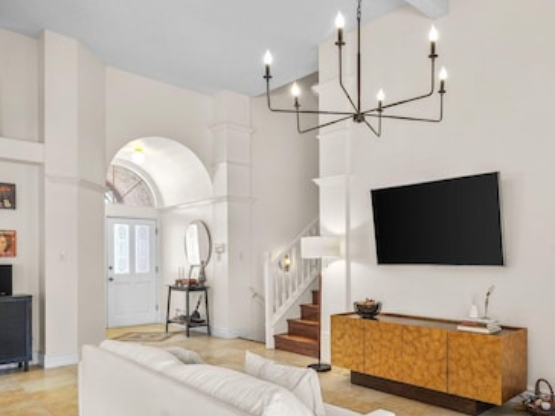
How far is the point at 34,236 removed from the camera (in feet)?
19.6

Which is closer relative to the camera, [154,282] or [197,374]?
[197,374]

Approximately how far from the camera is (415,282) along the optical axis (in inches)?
184

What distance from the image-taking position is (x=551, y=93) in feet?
12.3

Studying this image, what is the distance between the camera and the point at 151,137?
7280mm

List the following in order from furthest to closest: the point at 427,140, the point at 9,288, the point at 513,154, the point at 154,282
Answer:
the point at 154,282
the point at 9,288
the point at 427,140
the point at 513,154

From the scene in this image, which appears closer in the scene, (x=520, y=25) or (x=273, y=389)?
(x=273, y=389)

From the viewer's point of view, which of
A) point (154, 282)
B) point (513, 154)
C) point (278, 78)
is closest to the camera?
point (513, 154)

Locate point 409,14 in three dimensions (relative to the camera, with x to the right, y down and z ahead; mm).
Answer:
(1422, -2040, 4975)

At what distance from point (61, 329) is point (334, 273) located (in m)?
3.30

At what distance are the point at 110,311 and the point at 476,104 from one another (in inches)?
276

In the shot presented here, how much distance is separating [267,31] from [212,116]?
2.43 m

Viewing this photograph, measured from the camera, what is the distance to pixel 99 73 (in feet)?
21.8

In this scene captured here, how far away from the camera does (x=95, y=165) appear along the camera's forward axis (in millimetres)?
6373

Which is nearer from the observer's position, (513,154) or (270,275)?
(513,154)

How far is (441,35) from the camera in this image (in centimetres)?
462

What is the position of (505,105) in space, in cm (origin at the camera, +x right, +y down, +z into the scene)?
(207, -92, 405)

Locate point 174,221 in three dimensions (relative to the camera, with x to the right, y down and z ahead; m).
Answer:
(-1.84, 0.29, 8.87)

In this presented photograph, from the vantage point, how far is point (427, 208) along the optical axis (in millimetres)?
4502

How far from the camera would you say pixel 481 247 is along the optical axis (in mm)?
4066

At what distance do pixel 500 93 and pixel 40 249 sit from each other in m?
5.34

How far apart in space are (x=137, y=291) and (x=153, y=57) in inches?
171

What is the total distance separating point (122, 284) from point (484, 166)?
22.3 ft
